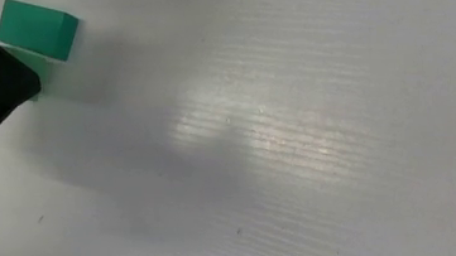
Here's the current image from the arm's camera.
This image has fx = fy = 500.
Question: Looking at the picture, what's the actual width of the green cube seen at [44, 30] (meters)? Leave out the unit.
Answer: 0.029

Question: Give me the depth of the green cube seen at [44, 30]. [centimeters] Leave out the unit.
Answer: 32.8

